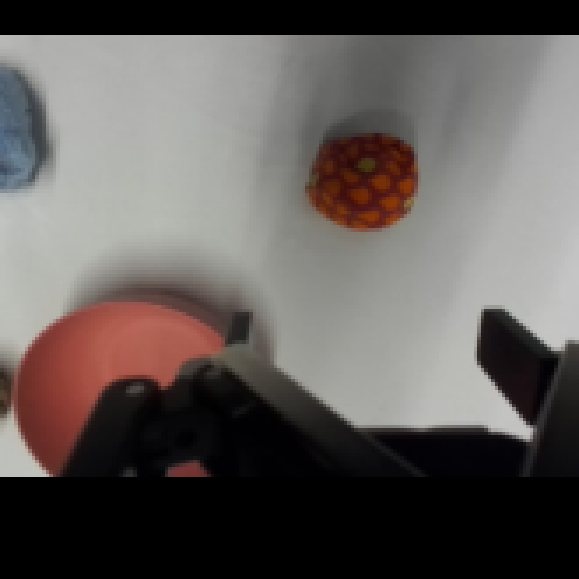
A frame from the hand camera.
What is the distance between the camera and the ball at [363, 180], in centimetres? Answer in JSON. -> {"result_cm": 25.0}
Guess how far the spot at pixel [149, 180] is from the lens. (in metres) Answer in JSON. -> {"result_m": 0.301}
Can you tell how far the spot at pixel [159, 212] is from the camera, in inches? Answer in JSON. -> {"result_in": 12.2}
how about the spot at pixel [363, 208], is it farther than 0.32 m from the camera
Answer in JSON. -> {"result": false}
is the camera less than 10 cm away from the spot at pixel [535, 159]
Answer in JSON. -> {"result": false}
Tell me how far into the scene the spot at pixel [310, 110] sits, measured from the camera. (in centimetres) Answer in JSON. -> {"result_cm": 28.6}
